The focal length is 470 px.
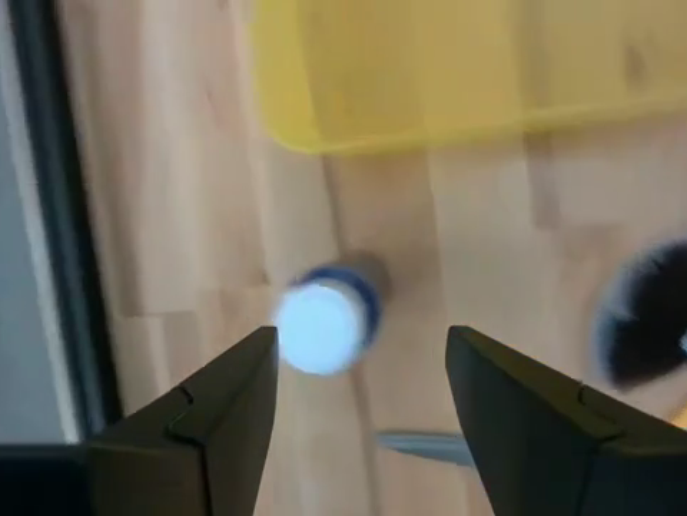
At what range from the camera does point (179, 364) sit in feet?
0.82

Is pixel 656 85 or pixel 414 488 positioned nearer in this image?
pixel 656 85

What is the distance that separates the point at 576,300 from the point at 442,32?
0.14m

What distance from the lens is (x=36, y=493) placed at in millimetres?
34

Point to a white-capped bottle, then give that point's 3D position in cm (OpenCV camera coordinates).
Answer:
(329,316), at (-0.4, 1.7, 13.7)

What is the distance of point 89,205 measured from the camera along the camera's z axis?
9.82 inches

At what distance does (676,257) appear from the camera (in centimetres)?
20.9

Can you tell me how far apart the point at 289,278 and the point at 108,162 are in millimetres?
119

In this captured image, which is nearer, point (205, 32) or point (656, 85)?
point (656, 85)

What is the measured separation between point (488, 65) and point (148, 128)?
0.567ft

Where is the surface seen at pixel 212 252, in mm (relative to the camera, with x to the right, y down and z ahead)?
(-69, -3, 242)

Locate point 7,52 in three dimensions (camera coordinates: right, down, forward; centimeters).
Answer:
(-17.7, -10.8, 23.5)

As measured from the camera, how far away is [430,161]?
0.727ft

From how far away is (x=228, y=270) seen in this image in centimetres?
24.2

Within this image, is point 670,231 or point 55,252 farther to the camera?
point 55,252

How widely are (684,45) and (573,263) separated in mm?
102

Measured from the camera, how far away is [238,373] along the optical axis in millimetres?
78

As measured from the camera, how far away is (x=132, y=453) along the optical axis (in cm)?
3.9
